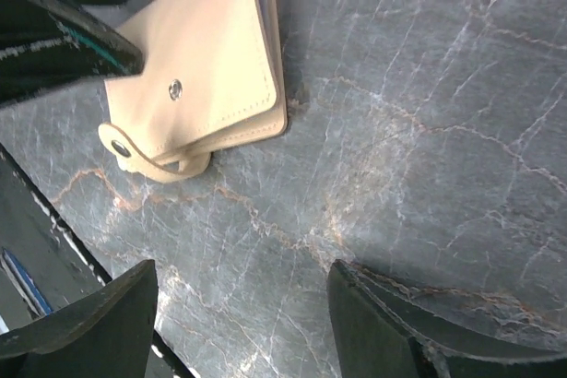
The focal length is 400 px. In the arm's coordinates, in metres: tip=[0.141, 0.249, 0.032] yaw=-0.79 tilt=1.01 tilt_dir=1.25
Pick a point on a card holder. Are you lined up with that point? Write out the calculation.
Card holder: at (200, 106)
Where the gripper would land if it went straight down: (280, 259)
Offset right in the image ≈ -0.030 m
Offset up in the image ≈ 0.066 m
Image right, in the arm's axes = (cos(yaw), sin(yaw)) = (cos(-0.79), sin(-0.79)) = (0.704, -0.710)
Image up, in the arm's axes = (-sin(yaw), cos(yaw)) = (0.710, 0.704)
Move = offset right × image right + offset up × image up = -0.030 × (0.704, -0.710) + 0.066 × (0.710, 0.704) = (0.026, 0.068) m
New position = tip + move = (0.141, 0.249) + (0.026, 0.068) = (0.167, 0.317) m
Distance to move = √(0.026² + 0.068²) = 0.073 m
Lined up (within 0.02 m)? 0.073 ≥ 0.02, so no
